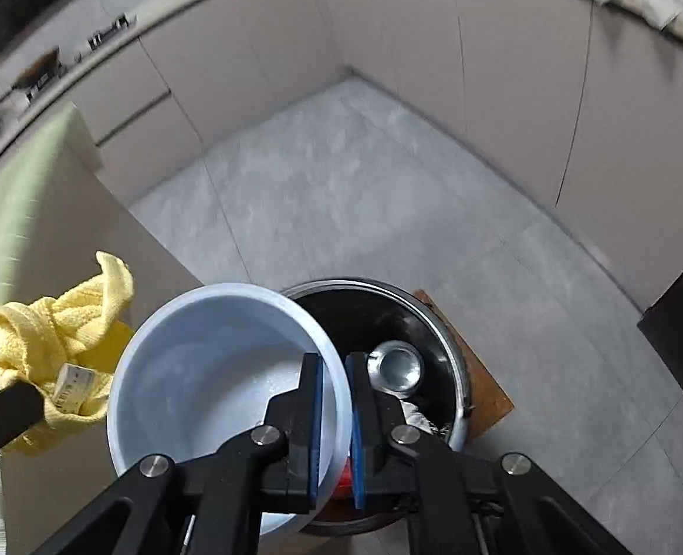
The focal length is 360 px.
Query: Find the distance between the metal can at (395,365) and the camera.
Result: 13.8 in
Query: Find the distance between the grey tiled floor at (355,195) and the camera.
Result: 52.9 in
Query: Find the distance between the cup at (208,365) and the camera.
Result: 5.6 in
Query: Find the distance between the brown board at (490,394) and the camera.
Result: 19.5 in
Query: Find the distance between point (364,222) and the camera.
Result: 50.0 in
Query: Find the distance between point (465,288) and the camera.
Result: 41.7 in
